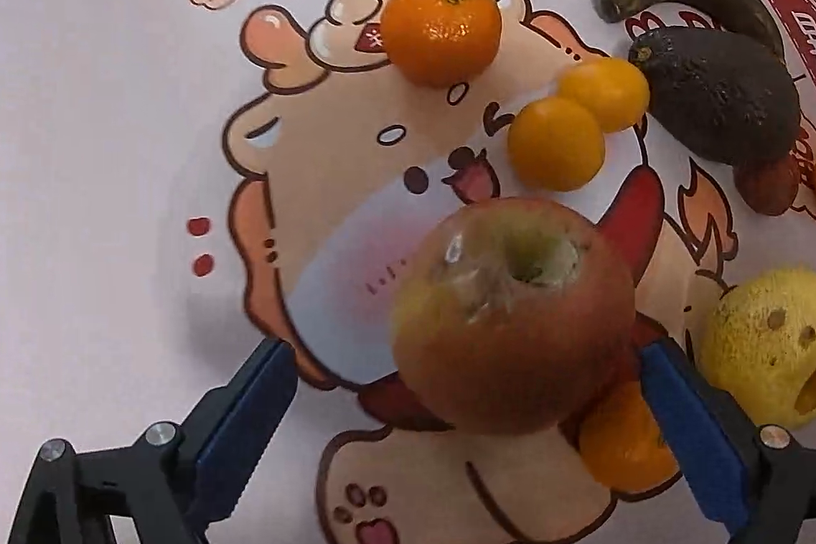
If a point cloud filter discards everything nearer than a cutoff distance, which of the dark avocado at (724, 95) or the red apple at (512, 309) could survive while the other is cut?
the dark avocado

Reading the image line by line, starting at the top like a page of text, which of the red apple or the dark avocado comes earlier?
the dark avocado

With pixel rows counted downward from the top edge, which has the smaller row number, the red apple or the dark avocado?
the dark avocado

With the camera looking straight north, which compass direction, west or east, leads from the dark avocado toward the red apple?
west

If the dark avocado's image x-coordinate (increasing rightward) were mistakenly reported using the red apple's, would the value be too small or too large?
too small

